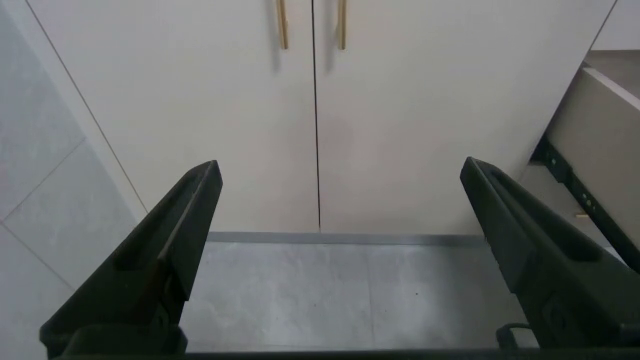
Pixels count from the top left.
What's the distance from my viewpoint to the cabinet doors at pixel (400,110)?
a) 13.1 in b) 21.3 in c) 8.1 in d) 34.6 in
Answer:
b
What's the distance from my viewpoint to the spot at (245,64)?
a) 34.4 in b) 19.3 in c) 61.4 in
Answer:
b
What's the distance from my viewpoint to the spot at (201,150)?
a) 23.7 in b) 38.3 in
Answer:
a
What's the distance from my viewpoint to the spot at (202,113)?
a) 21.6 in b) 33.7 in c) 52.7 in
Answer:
a
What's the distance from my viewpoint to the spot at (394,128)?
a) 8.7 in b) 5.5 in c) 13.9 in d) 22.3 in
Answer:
d
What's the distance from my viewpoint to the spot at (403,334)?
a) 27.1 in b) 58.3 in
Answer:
a
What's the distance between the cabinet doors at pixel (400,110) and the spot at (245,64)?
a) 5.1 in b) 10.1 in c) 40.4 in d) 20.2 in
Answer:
b
